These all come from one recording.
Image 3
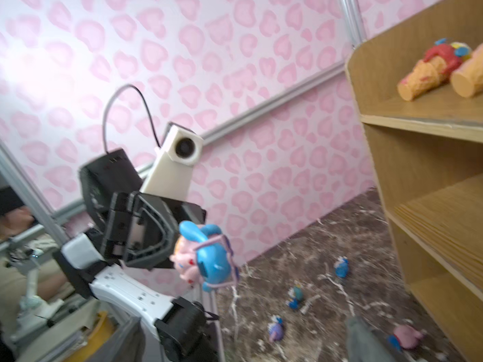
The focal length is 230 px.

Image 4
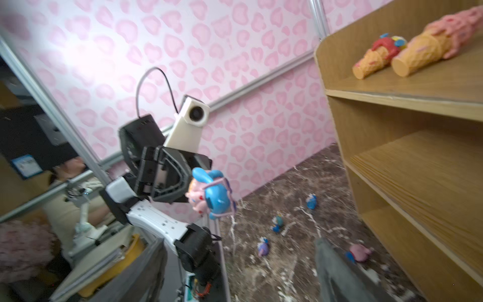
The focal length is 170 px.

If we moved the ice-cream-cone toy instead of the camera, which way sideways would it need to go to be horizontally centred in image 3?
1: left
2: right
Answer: 1: left
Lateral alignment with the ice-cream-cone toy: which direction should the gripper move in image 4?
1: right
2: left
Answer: 1: right
